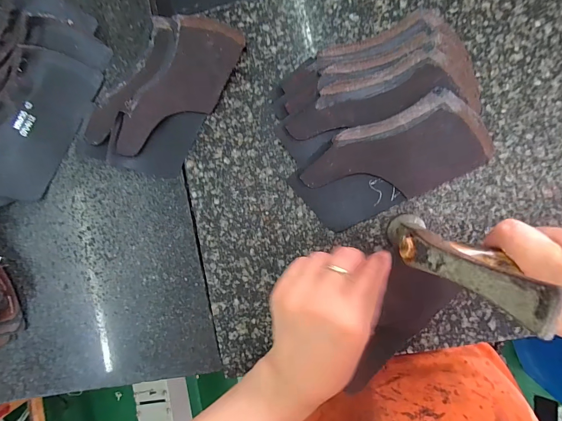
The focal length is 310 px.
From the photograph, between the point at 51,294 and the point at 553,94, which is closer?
the point at 553,94

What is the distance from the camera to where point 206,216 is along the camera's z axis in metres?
0.30

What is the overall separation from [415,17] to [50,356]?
1.578 ft

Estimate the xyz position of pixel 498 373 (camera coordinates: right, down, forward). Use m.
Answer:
(0.251, 0.188, 0.351)

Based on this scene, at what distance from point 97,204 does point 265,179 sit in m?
0.18

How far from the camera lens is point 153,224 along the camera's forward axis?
308 mm

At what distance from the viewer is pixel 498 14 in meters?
0.27

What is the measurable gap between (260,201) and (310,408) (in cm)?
17.3

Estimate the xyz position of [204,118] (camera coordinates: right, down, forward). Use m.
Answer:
(-0.074, -0.088, 0.300)

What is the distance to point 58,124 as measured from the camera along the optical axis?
1.050 ft

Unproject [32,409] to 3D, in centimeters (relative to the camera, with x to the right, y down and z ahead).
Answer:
(-78.8, 63.4, 94.7)

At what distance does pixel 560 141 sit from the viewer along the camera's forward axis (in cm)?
25.4

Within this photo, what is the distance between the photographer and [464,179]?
10.36 inches

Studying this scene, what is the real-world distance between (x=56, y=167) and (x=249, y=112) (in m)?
0.22

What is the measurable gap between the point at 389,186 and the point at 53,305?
1.185 ft

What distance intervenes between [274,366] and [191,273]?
12.0cm

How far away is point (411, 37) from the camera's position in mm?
265

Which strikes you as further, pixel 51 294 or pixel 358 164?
pixel 51 294

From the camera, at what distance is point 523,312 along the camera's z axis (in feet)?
0.44

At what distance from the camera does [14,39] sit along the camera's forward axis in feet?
0.97

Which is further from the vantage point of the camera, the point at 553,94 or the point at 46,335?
the point at 46,335
